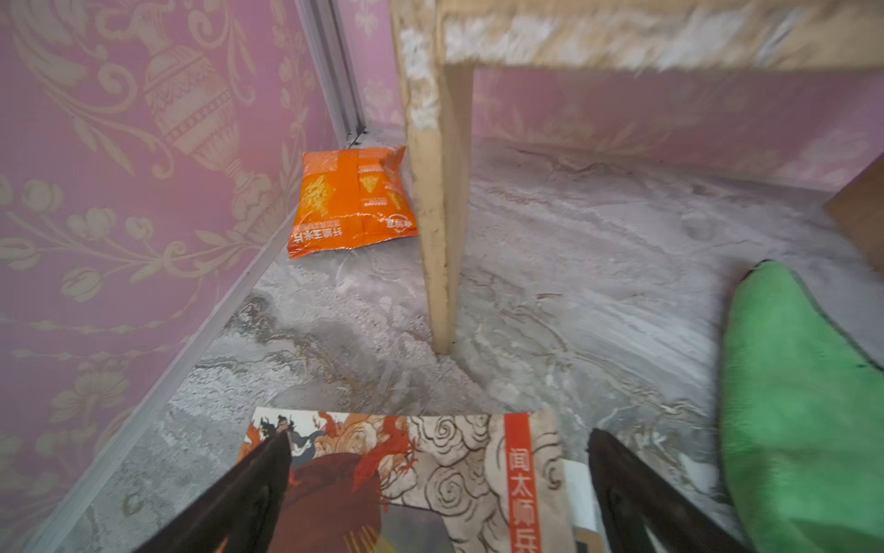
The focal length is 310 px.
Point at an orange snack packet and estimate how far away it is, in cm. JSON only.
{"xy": [349, 201], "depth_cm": 30.6}
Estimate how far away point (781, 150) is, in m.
0.352
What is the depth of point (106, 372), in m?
0.254
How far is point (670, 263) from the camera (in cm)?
29.3
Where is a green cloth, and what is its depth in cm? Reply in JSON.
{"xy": [804, 407], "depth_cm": 20.9}
